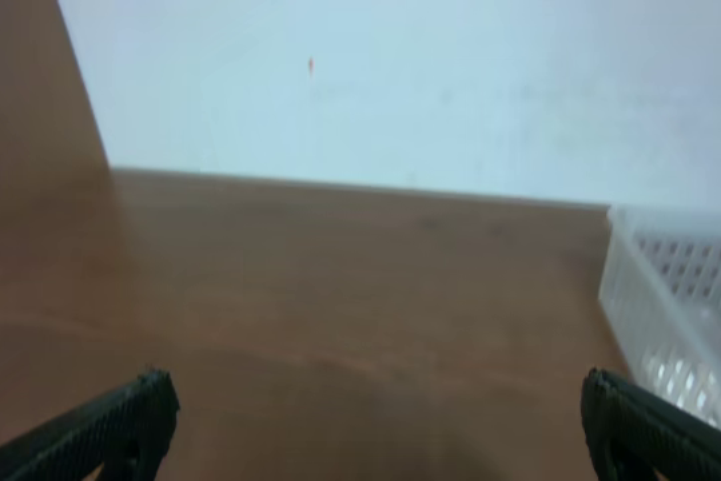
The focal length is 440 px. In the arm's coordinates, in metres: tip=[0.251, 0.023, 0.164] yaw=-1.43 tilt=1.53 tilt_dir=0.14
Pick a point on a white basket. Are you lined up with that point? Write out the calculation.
White basket: at (698, 295)
Going straight down, the gripper lands: below the image
Error right in the image ≈ 0.301 m
Error up in the image ≈ 0.255 m
Image right, in the arm's axes = (cos(yaw), sin(yaw)) = (cos(-1.43), sin(-1.43)) = (0.140, -0.990)
Image up, in the arm's axes = (-sin(yaw), cos(yaw)) = (0.990, 0.140)
Move = error right × image right + error up × image up = 0.301 × (0.140, -0.990) + 0.255 × (0.990, 0.140) = (0.295, -0.262) m
Target = tip + move = (0.251, 0.023) + (0.295, -0.262) = (0.546, -0.239) m
Distance to move = √(0.295² + (-0.262)²) = 0.395 m
Lined up (within 0.02 m)? 0.395 ≥ 0.02, so no
